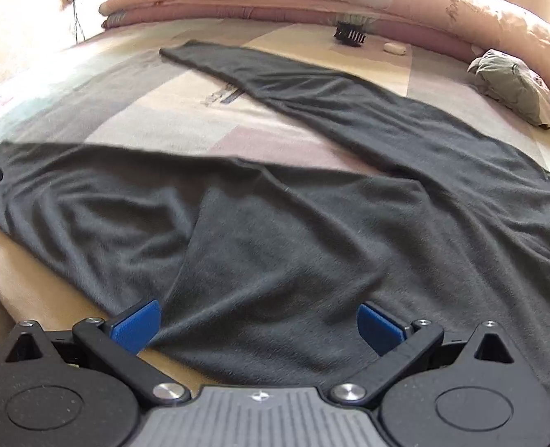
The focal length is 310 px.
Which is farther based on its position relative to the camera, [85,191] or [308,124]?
[308,124]

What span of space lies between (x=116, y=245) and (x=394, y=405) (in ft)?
0.704

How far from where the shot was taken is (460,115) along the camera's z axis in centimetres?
37.5

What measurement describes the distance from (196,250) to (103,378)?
0.151 metres

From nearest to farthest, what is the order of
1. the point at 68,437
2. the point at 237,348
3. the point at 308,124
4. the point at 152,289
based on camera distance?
the point at 68,437, the point at 237,348, the point at 152,289, the point at 308,124

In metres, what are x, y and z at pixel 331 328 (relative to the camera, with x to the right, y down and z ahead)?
(0.033, 0.060, 0.168)

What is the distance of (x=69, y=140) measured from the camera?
1.065 ft

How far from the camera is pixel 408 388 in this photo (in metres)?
0.055

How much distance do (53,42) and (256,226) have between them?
75.42 inches

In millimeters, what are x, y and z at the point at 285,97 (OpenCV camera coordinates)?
(14, -162, 373)

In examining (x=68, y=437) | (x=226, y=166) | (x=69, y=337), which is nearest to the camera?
(x=68, y=437)

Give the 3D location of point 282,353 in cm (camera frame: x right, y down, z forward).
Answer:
(0.5, 7.1, 15.8)

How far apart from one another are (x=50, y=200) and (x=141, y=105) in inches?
7.66

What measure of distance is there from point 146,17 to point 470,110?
1156 millimetres

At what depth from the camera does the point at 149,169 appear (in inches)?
10.40

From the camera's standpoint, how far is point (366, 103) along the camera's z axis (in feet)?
1.234

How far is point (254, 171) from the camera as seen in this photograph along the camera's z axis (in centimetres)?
24.8

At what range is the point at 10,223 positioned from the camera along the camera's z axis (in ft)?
0.743

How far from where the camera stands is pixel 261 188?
241 millimetres

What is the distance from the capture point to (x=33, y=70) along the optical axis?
2.319ft

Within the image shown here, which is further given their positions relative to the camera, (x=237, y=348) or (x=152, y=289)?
(x=152, y=289)

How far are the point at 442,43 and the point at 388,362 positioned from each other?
2.832 ft
